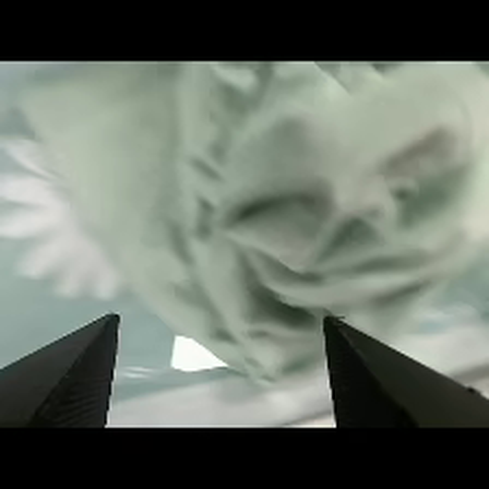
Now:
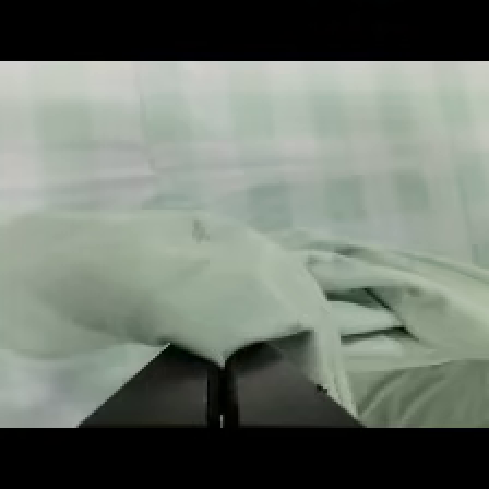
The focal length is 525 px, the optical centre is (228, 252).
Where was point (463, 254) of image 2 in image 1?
out of view
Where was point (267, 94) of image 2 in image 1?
out of view
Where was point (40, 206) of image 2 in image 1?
out of view
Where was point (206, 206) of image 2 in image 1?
out of view
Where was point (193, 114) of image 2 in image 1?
out of view
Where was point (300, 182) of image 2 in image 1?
out of view
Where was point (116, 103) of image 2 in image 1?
out of view
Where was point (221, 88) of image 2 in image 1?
out of view
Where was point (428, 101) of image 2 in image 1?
out of view
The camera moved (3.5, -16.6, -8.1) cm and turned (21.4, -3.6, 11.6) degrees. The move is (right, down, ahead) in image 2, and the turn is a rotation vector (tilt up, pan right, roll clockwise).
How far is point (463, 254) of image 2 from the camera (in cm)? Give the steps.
Match in image 1: out of view, so can't triangulate
Estimated depth ≈ 51.8 cm
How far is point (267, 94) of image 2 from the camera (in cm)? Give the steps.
Match in image 1: out of view, so can't triangulate
Estimated depth ≈ 46.1 cm
